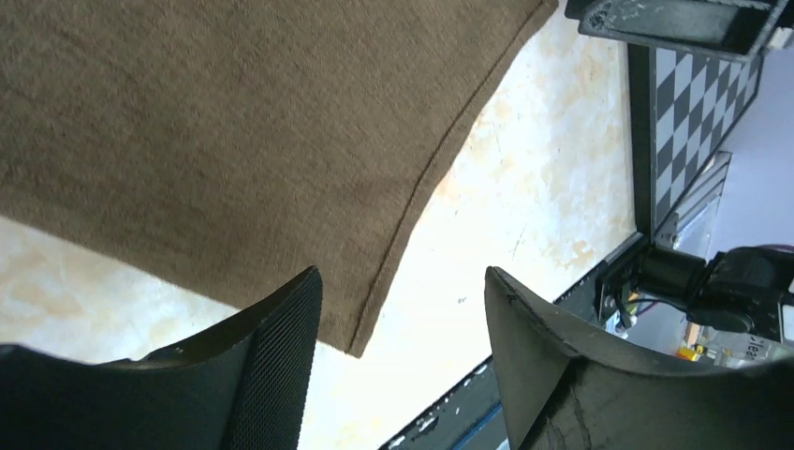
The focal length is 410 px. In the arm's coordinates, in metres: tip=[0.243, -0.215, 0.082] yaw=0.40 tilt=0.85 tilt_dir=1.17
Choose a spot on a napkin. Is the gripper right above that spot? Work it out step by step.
Napkin: pixel (234, 122)
Where the gripper would land: (322, 233)
Offset right in the picture ~ -0.035 m
Offset up in the picture ~ 0.054 m
Picture right, in the arm's axes = (cos(yaw), sin(yaw)) = (cos(0.40), sin(0.40)) = (0.921, 0.389)
Picture up, in the arm's axes = (-sin(yaw), cos(yaw)) = (-0.389, 0.921)
Move = offset right * picture right + offset up * picture up = -0.035 * (0.921, 0.389) + 0.054 * (-0.389, 0.921) = (-0.053, 0.036) m
Goal = tip + move = (0.243, -0.215) + (-0.053, 0.036) = (0.190, -0.179) m
Length of the move = sqrt((-0.053)**2 + 0.036**2) = 0.064 m
Lined up (within 0.02 m)? 0.064 >= 0.02, so no
